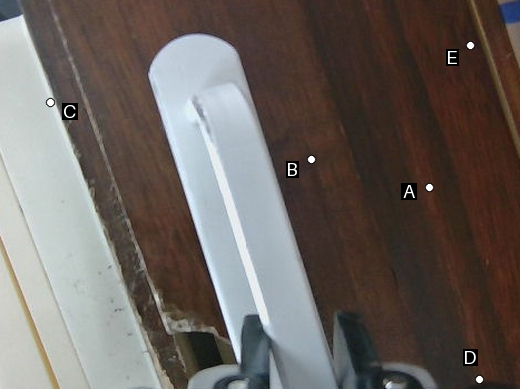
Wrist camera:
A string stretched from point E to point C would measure 19.1 cm.
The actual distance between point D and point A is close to 9.4 cm.
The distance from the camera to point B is 23.1 cm.
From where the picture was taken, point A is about 24.0 cm away.
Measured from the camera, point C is 21.8 cm away.
